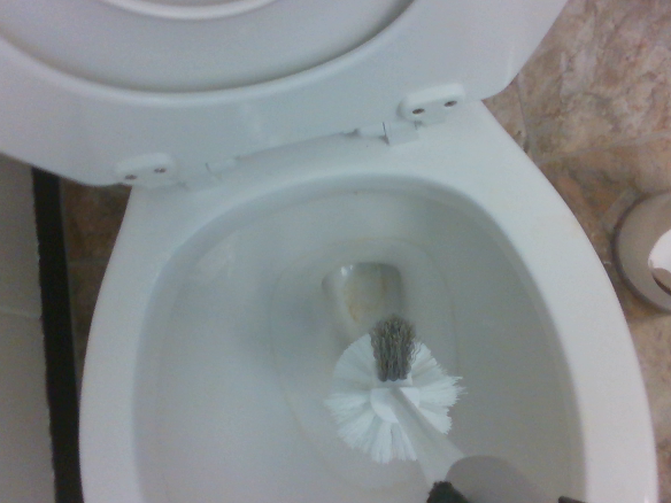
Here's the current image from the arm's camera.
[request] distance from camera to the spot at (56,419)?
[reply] roughly 1.015 metres
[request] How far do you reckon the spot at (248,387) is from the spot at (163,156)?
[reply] roughly 0.262 metres
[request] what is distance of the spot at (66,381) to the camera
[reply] roughly 1.016 metres
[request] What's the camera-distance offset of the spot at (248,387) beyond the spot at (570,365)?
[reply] roughly 0.168 metres
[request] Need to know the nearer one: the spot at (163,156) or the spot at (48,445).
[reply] the spot at (163,156)
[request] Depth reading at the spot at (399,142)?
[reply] roughly 0.487 metres
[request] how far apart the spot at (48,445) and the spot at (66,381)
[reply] roughly 0.089 metres
